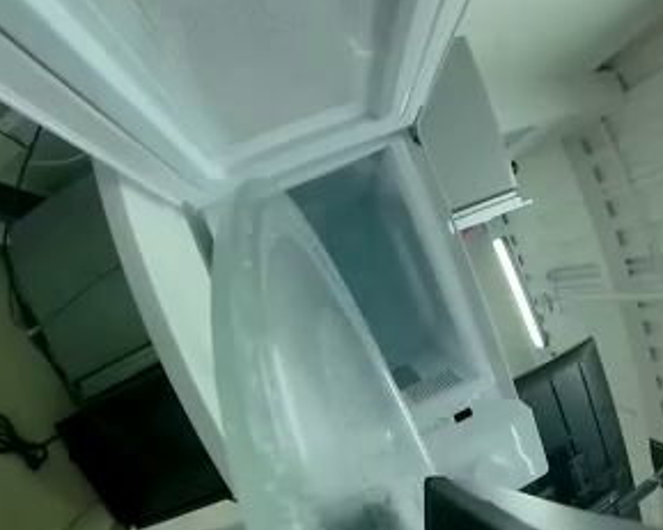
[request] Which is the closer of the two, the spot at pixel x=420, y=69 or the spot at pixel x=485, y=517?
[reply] spot at pixel x=485, y=517
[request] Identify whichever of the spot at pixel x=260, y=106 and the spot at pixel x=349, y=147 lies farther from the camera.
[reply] spot at pixel x=349, y=147
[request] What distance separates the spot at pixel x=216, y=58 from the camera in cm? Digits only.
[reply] 20.6
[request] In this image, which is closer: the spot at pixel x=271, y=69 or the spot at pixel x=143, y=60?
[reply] spot at pixel x=143, y=60
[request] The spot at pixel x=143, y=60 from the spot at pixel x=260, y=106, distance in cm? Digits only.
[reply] 10.0
